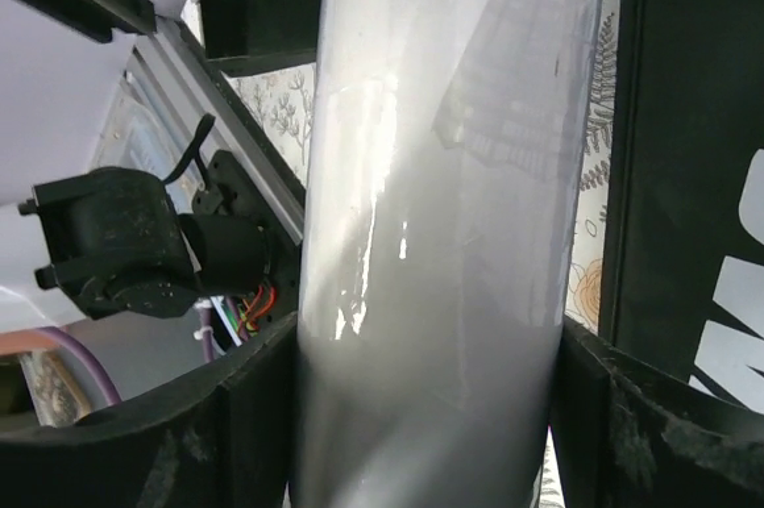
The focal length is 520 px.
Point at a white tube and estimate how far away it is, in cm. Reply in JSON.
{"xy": [457, 38], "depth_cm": 9.3}
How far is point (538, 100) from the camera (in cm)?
9.8
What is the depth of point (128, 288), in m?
0.30
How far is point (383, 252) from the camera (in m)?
0.10
